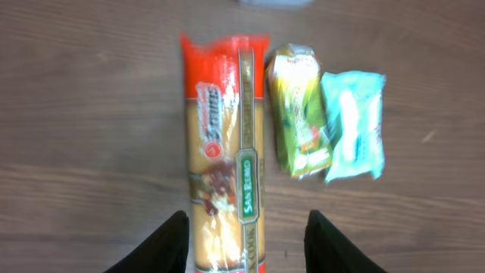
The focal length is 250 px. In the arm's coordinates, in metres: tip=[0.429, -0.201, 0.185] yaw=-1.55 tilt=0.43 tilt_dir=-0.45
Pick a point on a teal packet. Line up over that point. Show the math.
Teal packet: at (352, 87)
Going straight down, the gripper lands at: (210, 158)
Offset right in the image ≈ 0.160 m
Offset up in the image ≈ 0.077 m
Image right, in the arm's axes = (cos(yaw), sin(yaw)) = (cos(-1.55), sin(-1.55)) = (0.021, -1.000)
Image up, in the arm's axes = (-sin(yaw), cos(yaw)) = (1.000, 0.021)
Move = offset right · image right + offset up · image up = 0.160 · (0.021, -1.000) + 0.077 · (1.000, 0.021) = (0.080, -0.158) m
New position = tip + move = (0.429, -0.201) + (0.080, -0.158) = (0.509, -0.359) m
Distance to move = √(0.080² + (-0.158)²) = 0.177 m
Lined up before moving (within 0.02 m)? 0.177 ≥ 0.02, so no
